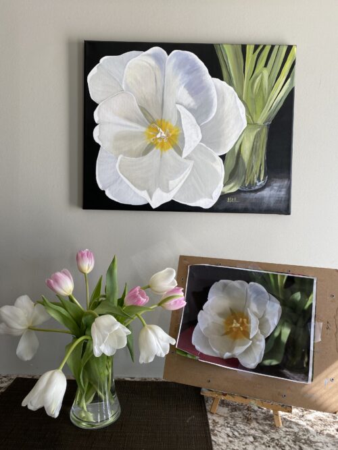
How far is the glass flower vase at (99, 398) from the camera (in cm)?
95.5
